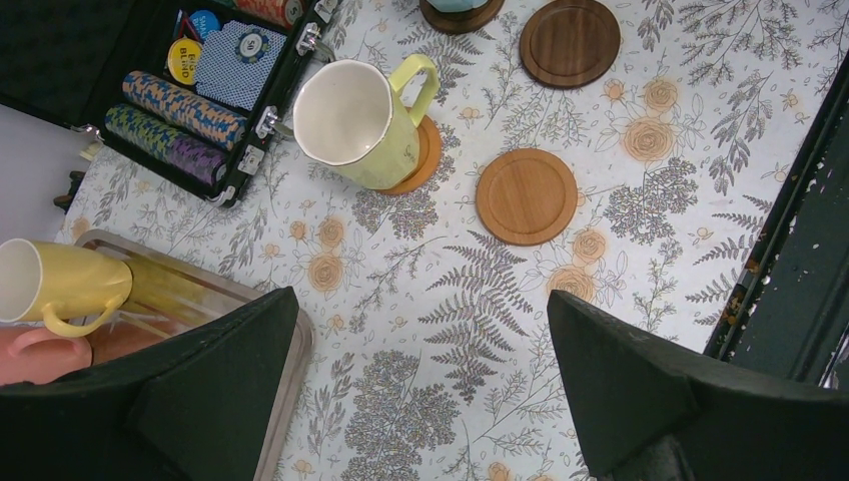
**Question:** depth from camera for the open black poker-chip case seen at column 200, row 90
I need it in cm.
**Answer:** roughly 47.7 centimeters

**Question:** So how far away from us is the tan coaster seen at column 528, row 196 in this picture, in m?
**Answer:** roughly 0.390 meters

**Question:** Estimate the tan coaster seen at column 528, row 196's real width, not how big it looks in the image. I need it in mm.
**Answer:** roughly 89 millimeters

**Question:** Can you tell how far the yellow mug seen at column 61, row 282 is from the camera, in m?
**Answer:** roughly 0.417 meters

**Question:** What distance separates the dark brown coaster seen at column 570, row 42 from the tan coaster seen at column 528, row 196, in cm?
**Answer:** roughly 15.0 centimeters

